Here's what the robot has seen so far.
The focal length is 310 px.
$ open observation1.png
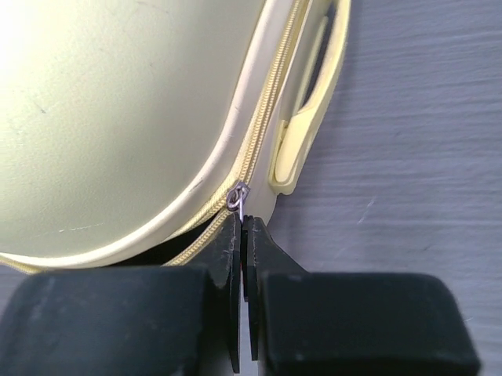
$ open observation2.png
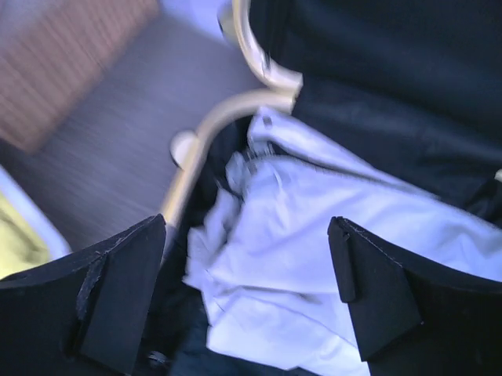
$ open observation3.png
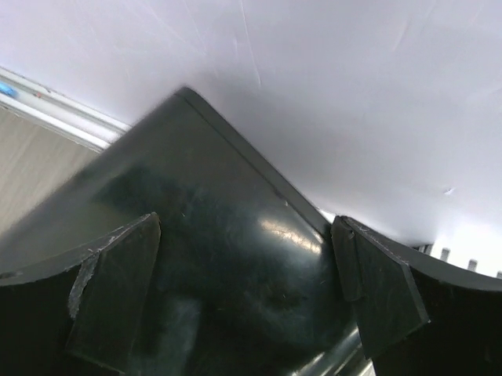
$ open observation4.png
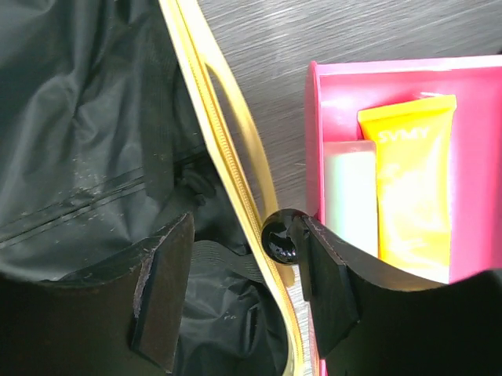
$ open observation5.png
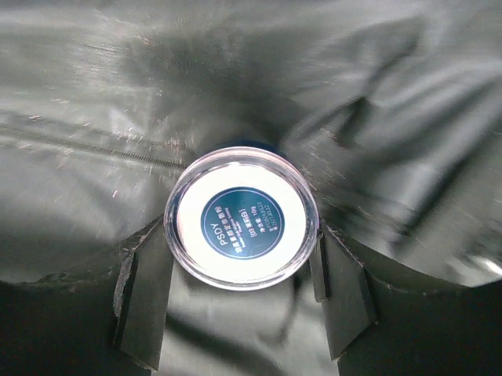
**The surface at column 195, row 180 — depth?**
Around 11.2 cm.

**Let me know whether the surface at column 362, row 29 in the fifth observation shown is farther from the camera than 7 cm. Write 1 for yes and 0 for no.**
1

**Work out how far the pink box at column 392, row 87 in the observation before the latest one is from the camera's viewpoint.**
The camera is 15.9 cm from the pink box at column 392, row 87 in the observation before the latest one.

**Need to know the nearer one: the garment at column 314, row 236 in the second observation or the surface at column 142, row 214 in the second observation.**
I'd say the garment at column 314, row 236 in the second observation.

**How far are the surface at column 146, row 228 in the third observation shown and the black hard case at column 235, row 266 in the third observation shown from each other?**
Around 4.6 cm.

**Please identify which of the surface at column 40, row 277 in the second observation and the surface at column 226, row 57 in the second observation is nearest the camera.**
It looks like the surface at column 40, row 277 in the second observation is nearer.

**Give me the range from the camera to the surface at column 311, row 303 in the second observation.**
Approximately 29.5 cm.

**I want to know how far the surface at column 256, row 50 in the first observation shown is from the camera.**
15.7 cm or so.

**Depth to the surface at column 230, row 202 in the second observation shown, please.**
It's roughly 36.5 cm from the lens.

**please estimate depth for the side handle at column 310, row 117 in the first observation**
Looks like 20.9 cm.

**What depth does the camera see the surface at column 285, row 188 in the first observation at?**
Maybe 20.3 cm.

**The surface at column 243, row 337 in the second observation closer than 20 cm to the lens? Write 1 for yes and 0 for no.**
0

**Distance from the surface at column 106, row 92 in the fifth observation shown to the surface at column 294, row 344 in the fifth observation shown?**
approx 16.9 cm

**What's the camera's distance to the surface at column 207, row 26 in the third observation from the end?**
Around 15.5 cm.

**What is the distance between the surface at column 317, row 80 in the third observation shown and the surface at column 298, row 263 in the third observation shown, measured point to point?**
I get 9.2 cm.

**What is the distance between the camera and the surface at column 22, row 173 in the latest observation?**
14.6 cm from the camera.

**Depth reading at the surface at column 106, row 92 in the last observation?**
About 13.6 cm.

